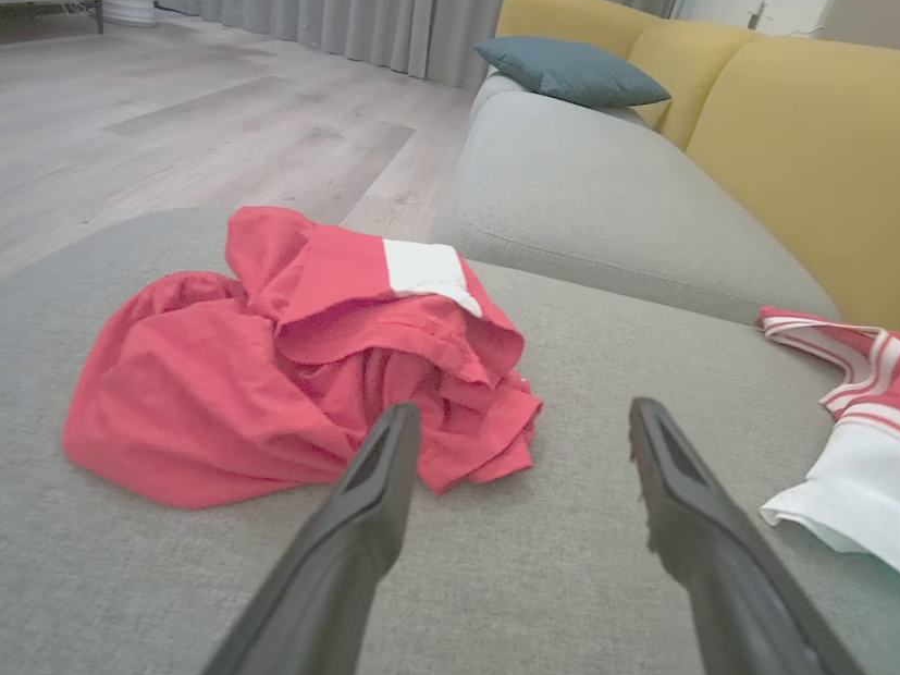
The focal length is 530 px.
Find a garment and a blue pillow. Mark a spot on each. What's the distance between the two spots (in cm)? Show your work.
Garment: at (247, 370), depth ≈ 20.1 cm
Blue pillow: at (577, 73), depth ≈ 153.6 cm
Difference in the image plane ≈ 90.8 cm
Depth difference = 153.6 - 20.1 = 133.5 cm
Straight-line distance = √(difference in the image plane² + depth difference²) = √(90.8² + 133.5²) = 161.5 cm
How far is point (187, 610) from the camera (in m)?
0.172
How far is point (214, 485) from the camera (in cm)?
19.8
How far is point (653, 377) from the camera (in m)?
0.344
